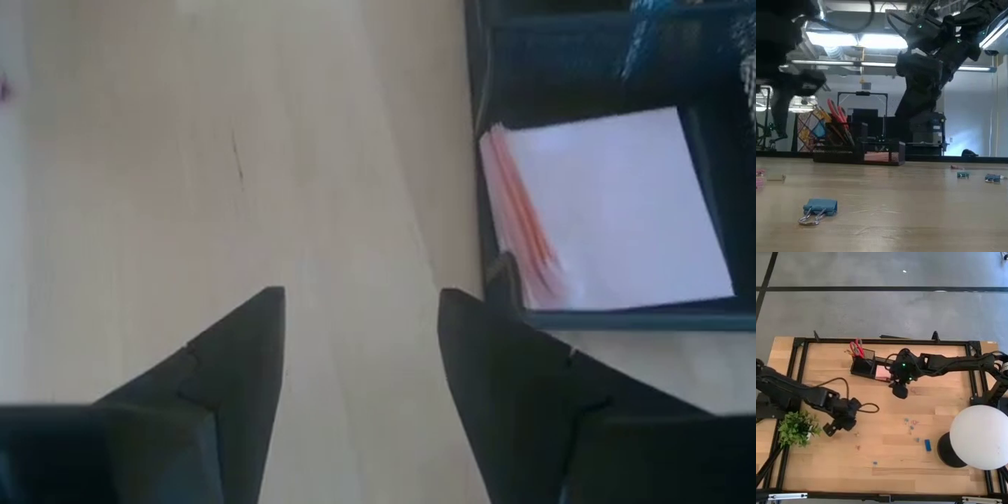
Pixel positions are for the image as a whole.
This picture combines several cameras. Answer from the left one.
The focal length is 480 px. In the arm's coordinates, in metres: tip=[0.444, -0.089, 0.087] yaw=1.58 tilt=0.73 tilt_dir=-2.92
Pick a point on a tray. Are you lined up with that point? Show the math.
Tray: pixel (710, 170)
Where the gripper would land if lowered vertically: (386, 368)
Error right in the image ≈ 0.134 m
Error up in the image ≈ 0.075 m
Image right, in the arm's axes = (cos(yaw), sin(yaw)) = (cos(1.58), sin(1.58)) = (-0.009, 1.000)
Image up, in the arm's axes = (-sin(yaw), cos(yaw)) = (-1.000, -0.009)
Move = error right × image right + error up × image up = 0.134 × (-0.009, 1.000) + 0.075 × (-1.000, -0.009) = (-0.076, 0.133) m
Target = tip + move = (0.444, -0.089) + (-0.076, 0.133) = (0.368, 0.044) m
Distance to move = √((-0.076)² + 0.133²) = 0.153 m
Lined up (within 0.02 m)? 0.153 ≥ 0.02, so no
